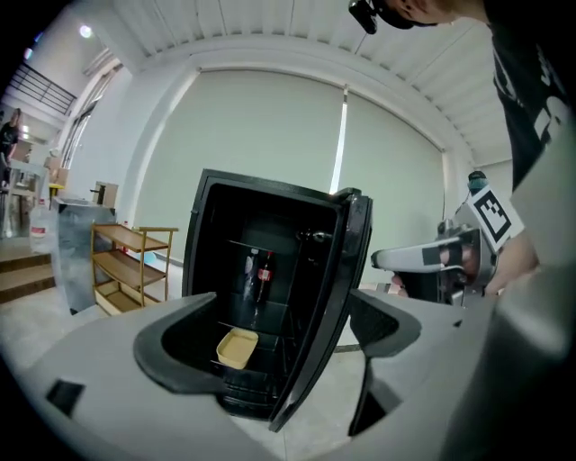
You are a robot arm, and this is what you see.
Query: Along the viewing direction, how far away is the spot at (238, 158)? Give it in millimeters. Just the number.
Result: 1021
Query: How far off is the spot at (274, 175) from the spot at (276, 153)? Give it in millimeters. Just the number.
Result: 197
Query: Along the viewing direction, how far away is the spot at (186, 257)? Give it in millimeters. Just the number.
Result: 294
